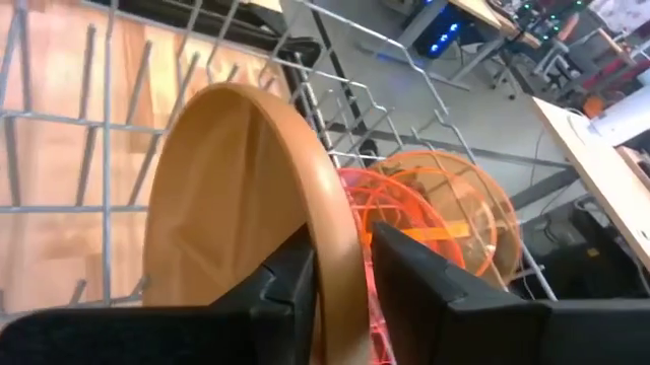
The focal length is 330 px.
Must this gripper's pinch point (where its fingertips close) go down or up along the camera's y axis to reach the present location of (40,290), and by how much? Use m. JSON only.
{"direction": "down", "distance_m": 0.057}

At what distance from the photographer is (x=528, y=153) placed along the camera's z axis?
10.772 feet

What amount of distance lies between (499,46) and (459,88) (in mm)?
526

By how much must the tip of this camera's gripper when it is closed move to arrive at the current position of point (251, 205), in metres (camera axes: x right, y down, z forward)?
(-0.045, -0.006, 0.048)

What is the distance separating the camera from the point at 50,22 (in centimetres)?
33.6

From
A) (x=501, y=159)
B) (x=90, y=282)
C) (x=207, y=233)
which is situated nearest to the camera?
(x=207, y=233)

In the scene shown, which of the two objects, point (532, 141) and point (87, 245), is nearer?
point (87, 245)

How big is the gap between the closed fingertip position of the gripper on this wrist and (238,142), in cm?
7.8

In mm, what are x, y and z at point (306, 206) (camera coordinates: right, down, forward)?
(-5, 7, 85)

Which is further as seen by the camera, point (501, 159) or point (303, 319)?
point (501, 159)

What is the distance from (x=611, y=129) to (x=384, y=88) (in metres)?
1.386

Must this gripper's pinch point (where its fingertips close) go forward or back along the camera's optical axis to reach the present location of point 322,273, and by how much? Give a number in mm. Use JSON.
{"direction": "back", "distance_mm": 29}

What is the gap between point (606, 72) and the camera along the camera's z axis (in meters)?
4.187

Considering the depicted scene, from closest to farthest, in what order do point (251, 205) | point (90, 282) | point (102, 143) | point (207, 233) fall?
point (251, 205) → point (207, 233) → point (90, 282) → point (102, 143)

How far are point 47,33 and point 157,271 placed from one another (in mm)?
297

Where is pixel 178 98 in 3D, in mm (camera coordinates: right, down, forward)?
(-153, -85, 346)

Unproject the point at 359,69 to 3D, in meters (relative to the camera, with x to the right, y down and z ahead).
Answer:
(0.259, -0.810, 2.423)

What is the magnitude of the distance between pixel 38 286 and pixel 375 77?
8.156ft

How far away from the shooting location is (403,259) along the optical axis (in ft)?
0.253

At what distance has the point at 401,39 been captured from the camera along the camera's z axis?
275.0cm

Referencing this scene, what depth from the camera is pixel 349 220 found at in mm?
90

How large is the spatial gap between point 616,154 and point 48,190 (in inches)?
85.65

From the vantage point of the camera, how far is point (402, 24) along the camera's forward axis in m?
3.320

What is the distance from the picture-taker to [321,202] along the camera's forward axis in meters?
0.086

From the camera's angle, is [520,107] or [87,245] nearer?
[87,245]

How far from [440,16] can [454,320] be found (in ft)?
10.520

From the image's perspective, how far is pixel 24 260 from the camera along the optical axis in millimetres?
225
